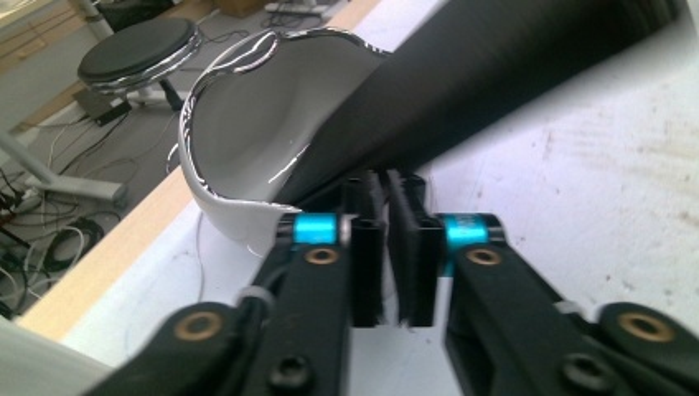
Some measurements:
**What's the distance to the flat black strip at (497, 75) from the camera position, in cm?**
About 8.9 cm.

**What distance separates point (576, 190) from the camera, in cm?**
About 22.9 cm from the camera.

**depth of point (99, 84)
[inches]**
That's 33.2 in.

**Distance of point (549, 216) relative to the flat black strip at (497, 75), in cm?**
Roughly 16.3 cm.

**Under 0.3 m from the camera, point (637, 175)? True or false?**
True

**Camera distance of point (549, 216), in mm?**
It's roughly 220 mm from the lens.

